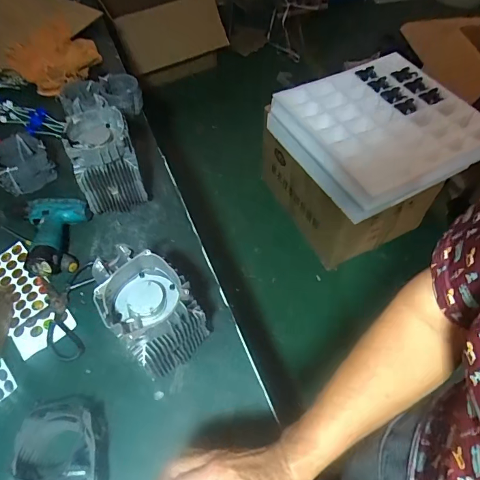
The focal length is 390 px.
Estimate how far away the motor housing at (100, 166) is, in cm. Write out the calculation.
Edges: (87, 109), (121, 211)
True size ≈ 22.6 cm
Size in pixels = sqrt((121 - 87)^2 + (211 - 109)^2) = 108 px
Depth = focal length * true size / size in pixels = 390 * 22.6 / 108 = 81.6 cm
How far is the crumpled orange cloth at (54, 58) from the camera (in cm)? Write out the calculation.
Edges: (27, 81), (91, 40)
True size ≈ 22.2 cm
Size in pixels = sqrt((91 - 27)^2 + (81 - 40)^2) = 76 px
Depth = focal length * true size / size in pixels = 390 * 22.2 / 76 = 113.9 cm
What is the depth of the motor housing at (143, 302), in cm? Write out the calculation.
Edges: (97, 257), (188, 360)
True size ≈ 22.5 cm
Size in pixels = sqrt((188 - 97)^2 + (360 - 257)^2) = 137 px
Depth = focal length * true size / size in pixels = 390 * 22.5 / 137 = 64.1 cm
